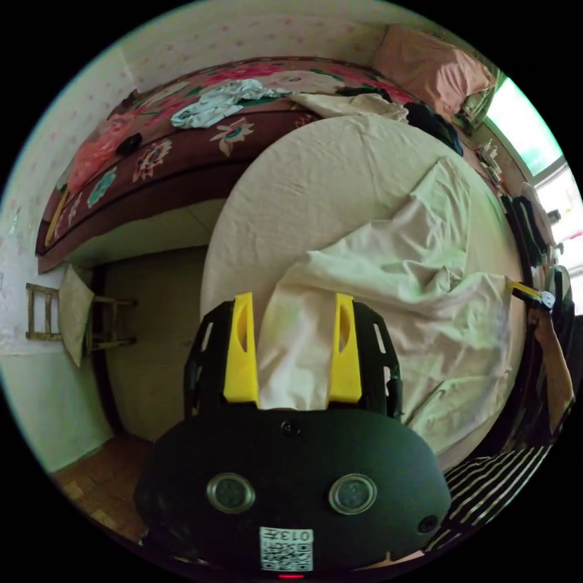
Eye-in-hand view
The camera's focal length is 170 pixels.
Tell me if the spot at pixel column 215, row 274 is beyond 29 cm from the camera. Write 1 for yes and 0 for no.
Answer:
0
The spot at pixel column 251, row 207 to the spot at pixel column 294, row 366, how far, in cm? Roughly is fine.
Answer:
19 cm
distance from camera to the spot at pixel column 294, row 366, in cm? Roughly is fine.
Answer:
16 cm
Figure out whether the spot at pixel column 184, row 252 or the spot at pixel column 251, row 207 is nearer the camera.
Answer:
the spot at pixel column 251, row 207
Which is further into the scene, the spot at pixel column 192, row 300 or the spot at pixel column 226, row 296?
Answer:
the spot at pixel column 192, row 300
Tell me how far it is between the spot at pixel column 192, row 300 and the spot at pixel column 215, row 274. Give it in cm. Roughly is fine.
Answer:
80 cm
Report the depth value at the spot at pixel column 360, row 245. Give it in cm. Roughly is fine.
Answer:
19 cm
